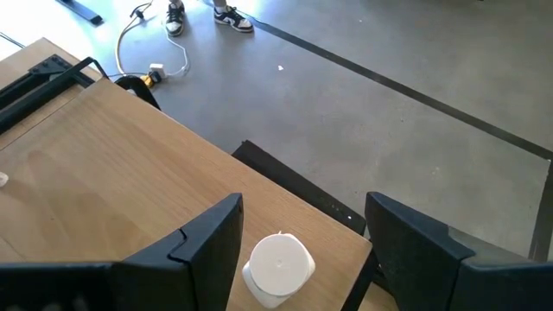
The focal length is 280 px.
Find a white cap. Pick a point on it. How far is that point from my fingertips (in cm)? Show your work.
Where the fingertips would meet: at (309, 203), depth ~ 10.9 cm
White cap: at (279, 259), depth ~ 18.3 cm
Forward = object depth - fingertip depth = 18.3 - 10.9 = 7.4 cm
Right of the fingertips ~ -1.3 cm
Down from the fingertips ~ 4.9 cm
Distance = sqrt(forward**2 + right**2 + down**2) = sqrt(7.4**2 + (-1.3)**2 + 4.9**2) = 9.0 cm
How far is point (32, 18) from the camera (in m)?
1.874
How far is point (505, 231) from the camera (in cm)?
125.2
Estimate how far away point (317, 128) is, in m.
1.497
